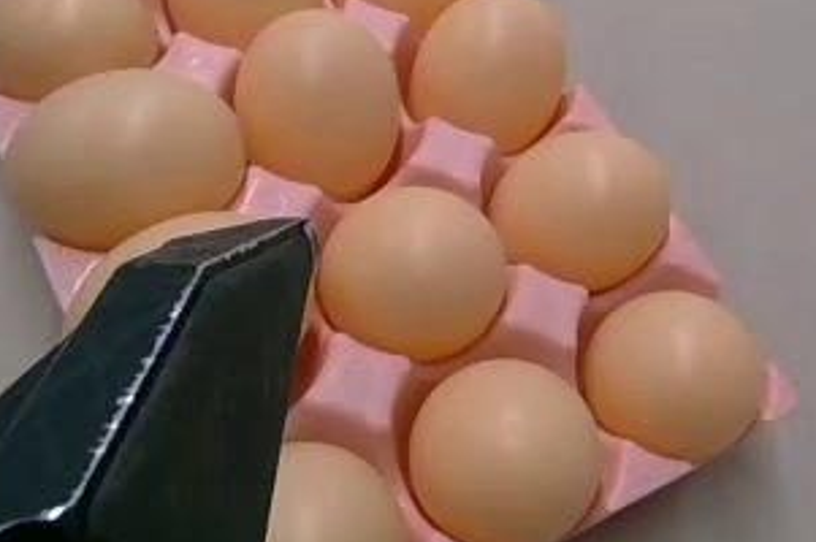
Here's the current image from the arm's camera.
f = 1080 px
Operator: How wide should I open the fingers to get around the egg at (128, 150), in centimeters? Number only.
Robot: 4.8
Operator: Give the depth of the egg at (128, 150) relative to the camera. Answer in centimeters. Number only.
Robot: 21.9
